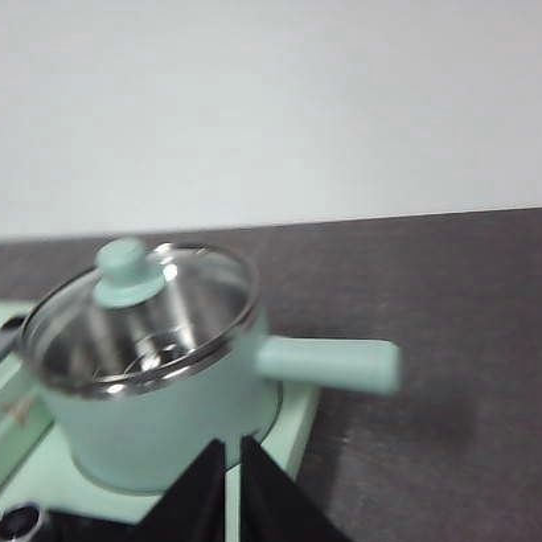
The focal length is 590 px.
What lateral correction lines the TCP up with the pot located at column 115, row 357?
Options: left by 80 millimeters | right by 80 millimeters
-> left by 80 millimeters
What's the depth to the pot located at column 115, row 357?
Options: 287 millimeters | 412 millimeters
-> 412 millimeters
